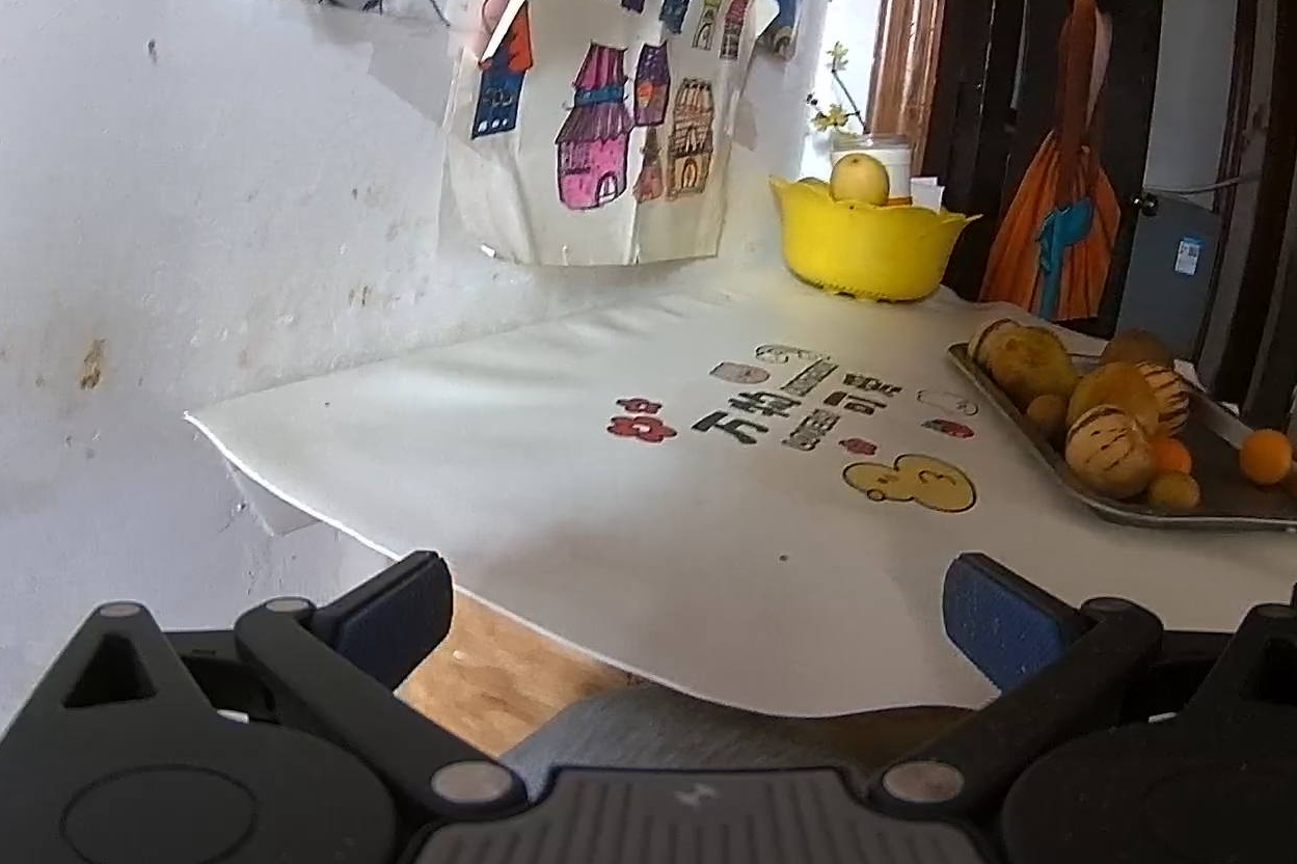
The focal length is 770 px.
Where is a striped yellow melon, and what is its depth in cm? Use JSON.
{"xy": [1108, 451], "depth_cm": 32.1}
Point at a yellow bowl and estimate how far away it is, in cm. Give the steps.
Location: (855, 249)
Edge pixels: (782, 226), (946, 263)
Size in the image = √((946 − 782)² + (263 − 226)²) = 168 px
True size ≈ 16.5 cm
Depth = focal length × true size / size in the image = 770 × 16.5 / 168 = 75.6 cm
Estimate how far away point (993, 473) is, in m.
0.356
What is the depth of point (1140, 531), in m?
0.304
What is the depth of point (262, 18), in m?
0.253
